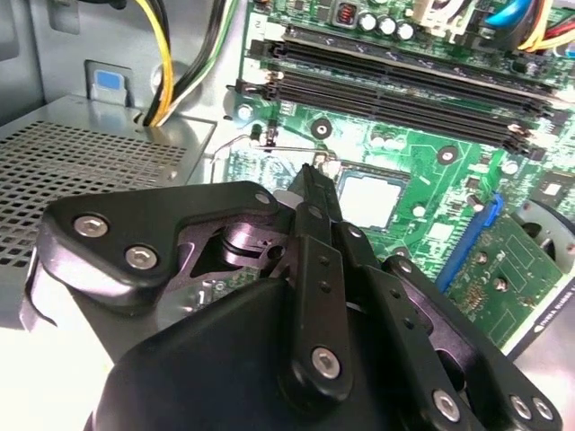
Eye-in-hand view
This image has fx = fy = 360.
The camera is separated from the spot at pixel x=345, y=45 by 6 in.
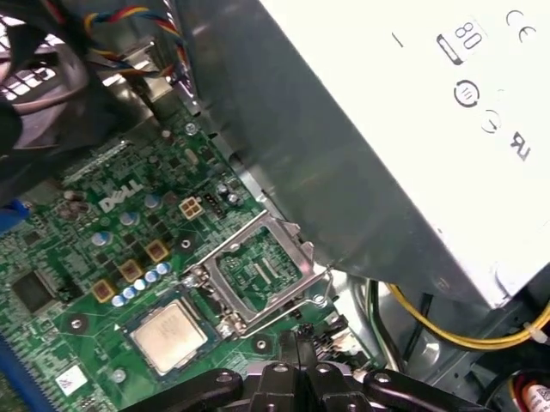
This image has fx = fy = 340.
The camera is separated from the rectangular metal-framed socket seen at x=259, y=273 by 8 in.
